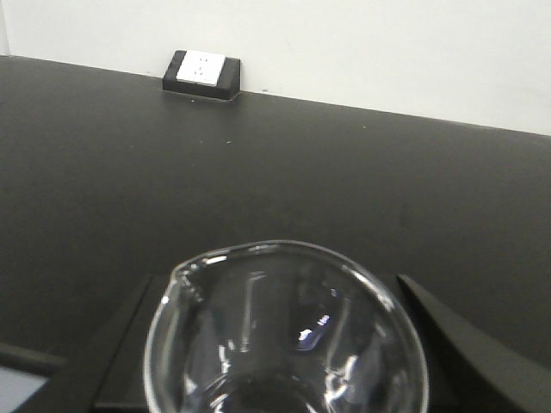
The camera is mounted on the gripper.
1. depth from camera for the wide matte black benchtop at (344, 172)
63.8 centimetres
2. Locate the white wall and estimate the distance from the camera (centimetres).
(362, 56), 88.1 centimetres
